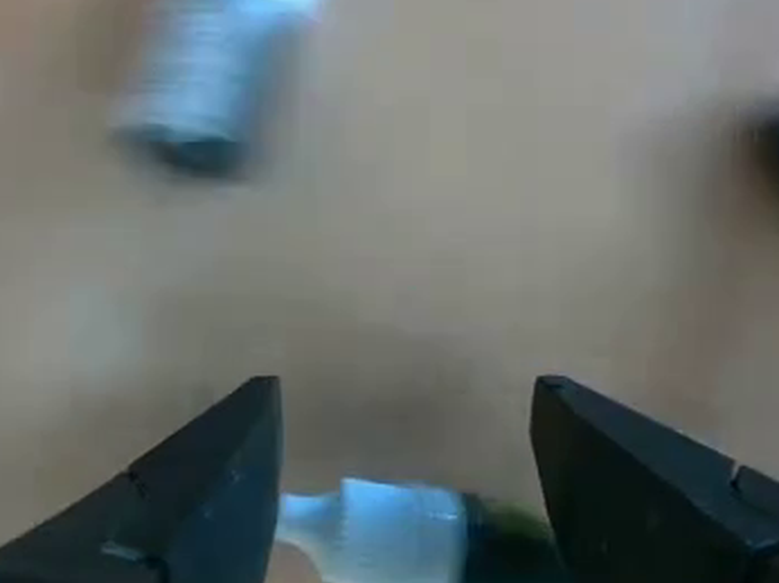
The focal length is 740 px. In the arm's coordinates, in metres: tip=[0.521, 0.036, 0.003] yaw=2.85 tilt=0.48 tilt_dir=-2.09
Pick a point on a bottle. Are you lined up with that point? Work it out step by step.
Bottle: at (431, 550)
Spot straight below the gripper: (419, 418)
Gap right in the image ≈ -0.002 m
Gap up in the image ≈ -0.017 m
Image right, in the arm's axes = (cos(yaw), sin(yaw)) = (cos(2.85), sin(2.85)) = (-0.958, 0.287)
Image up, in the arm's axes = (-sin(yaw), cos(yaw)) = (-0.287, -0.958)
Move = gap right · image right + gap up · image up = -0.002 · (-0.958, 0.287) + (-0.017) · (-0.287, -0.958) = (0.007, 0.016) m
Target = tip + move = (0.521, 0.036) + (0.007, 0.016) = (0.528, 0.052) m
Length of the move = √(0.007² + 0.016²) = 0.017 m
Lined up (within 0.02 m)? 0.017 < 0.02, so yes
